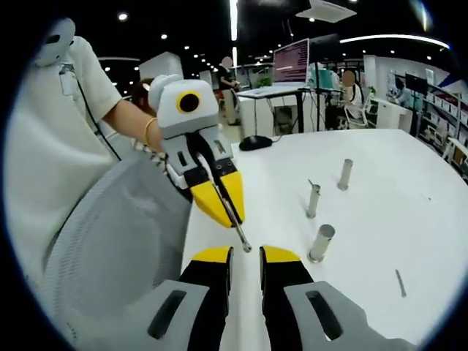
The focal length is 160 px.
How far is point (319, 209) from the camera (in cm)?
25.1
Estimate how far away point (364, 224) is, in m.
0.20
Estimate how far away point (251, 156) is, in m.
0.46
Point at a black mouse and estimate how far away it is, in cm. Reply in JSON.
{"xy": [256, 142], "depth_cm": 48.8}
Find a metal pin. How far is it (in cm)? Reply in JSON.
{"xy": [344, 183], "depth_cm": 27.1}
